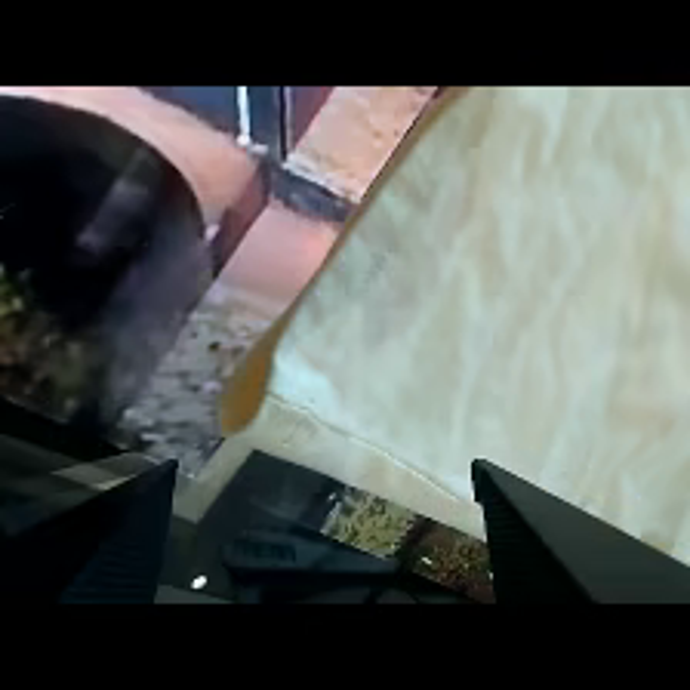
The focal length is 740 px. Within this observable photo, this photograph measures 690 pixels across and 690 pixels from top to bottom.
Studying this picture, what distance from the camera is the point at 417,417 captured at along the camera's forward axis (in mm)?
227

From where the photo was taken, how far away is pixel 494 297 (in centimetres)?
22.6

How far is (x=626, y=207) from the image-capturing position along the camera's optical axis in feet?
0.818

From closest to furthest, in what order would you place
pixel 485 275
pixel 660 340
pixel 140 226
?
1. pixel 140 226
2. pixel 485 275
3. pixel 660 340

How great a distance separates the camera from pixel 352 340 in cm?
19.5

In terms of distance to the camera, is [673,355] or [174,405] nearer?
[174,405]

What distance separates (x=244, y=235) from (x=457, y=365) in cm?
9.4

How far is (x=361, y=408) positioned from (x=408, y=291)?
3.6 centimetres

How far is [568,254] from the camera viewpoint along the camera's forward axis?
9.51 inches

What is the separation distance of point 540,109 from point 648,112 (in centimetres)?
5.5

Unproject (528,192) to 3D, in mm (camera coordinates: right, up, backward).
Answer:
(59, 48, -214)

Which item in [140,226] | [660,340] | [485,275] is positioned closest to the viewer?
[140,226]

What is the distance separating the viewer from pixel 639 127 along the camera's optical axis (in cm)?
23.4

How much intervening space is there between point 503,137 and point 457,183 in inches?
0.74

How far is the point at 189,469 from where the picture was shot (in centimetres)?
17.9

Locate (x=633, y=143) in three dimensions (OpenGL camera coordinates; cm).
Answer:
(9.9, 6.9, -23.7)

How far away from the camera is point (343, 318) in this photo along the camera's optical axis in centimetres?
18.9

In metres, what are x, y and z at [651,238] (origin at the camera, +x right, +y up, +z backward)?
(0.119, 0.044, -0.270)

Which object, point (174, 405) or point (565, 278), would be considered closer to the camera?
point (174, 405)

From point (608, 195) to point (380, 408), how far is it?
0.340 feet

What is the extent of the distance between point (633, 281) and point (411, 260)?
0.399 ft

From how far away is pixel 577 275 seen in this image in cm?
24.9

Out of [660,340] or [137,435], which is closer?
[137,435]
